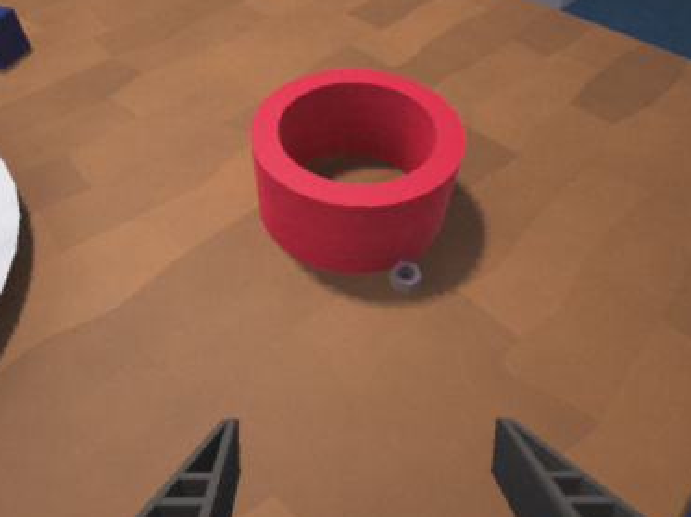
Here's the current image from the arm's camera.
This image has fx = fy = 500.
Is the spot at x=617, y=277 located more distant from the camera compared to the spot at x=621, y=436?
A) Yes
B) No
A
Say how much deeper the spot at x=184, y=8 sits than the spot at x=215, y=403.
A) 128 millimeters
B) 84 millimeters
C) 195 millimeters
C
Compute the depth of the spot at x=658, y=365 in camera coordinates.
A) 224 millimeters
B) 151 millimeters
A
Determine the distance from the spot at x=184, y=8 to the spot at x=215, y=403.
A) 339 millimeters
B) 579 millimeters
A
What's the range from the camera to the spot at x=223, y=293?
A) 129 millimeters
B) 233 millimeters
B
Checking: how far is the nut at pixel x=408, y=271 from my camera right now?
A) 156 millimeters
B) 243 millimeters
B
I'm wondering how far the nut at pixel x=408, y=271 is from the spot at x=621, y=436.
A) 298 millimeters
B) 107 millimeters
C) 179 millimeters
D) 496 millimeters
B
